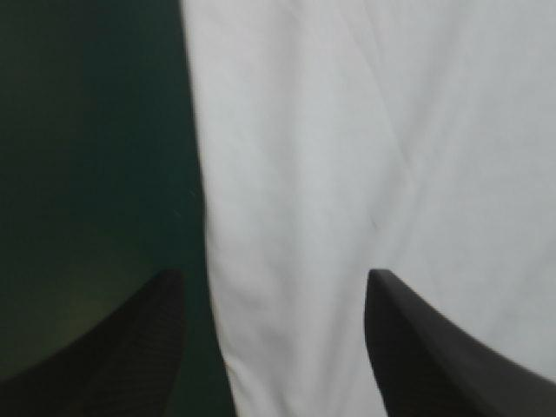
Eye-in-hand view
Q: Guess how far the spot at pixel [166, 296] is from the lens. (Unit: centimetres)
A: It's roughly 10.0 centimetres from the lens.
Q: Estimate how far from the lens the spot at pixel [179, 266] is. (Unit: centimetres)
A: I'd say 21.5 centimetres.
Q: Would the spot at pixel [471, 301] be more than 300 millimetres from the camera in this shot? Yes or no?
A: No.
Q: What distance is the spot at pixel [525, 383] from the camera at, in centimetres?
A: It's roughly 6.7 centimetres from the lens.
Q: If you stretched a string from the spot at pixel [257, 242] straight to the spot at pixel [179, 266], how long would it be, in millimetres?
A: approx 42 millimetres
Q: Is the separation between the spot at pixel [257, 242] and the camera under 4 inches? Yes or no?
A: No.
